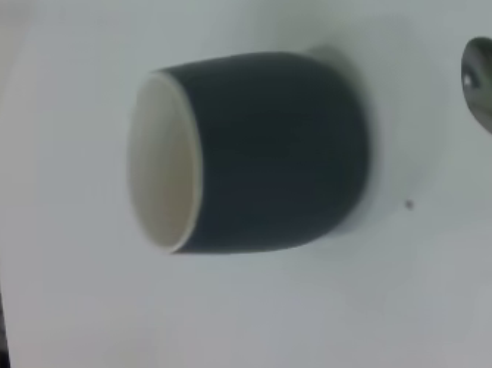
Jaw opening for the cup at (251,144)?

11.1 centimetres.

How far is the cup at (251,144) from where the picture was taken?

36.6 centimetres.

